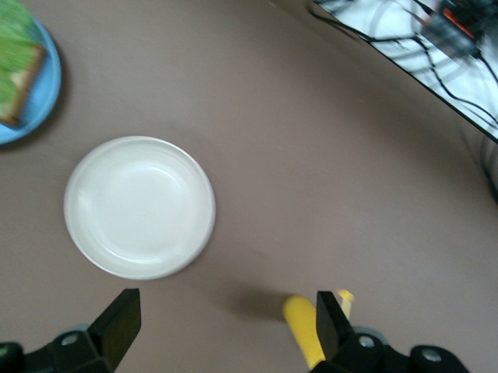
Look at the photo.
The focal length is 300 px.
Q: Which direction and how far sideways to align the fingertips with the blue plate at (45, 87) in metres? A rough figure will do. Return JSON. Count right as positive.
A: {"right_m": -0.27}
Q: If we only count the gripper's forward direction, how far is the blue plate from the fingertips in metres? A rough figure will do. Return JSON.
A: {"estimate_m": 0.27}
